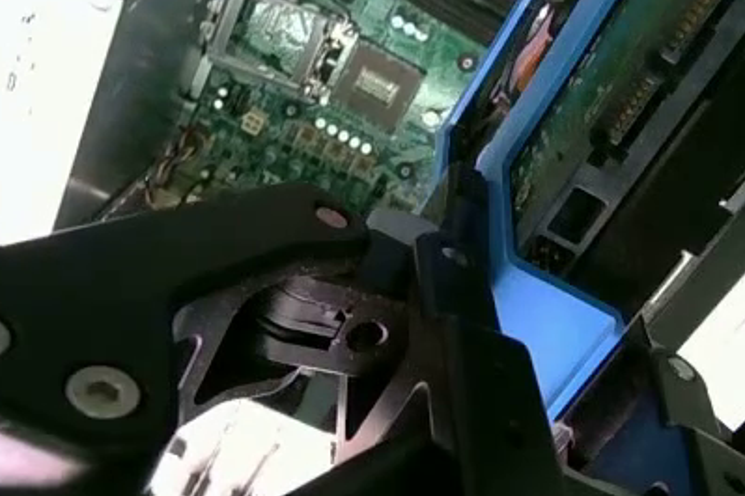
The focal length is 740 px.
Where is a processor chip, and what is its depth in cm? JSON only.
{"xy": [378, 86], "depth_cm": 42.0}
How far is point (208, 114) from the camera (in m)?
0.429
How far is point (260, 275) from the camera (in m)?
0.094
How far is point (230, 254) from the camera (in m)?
0.092
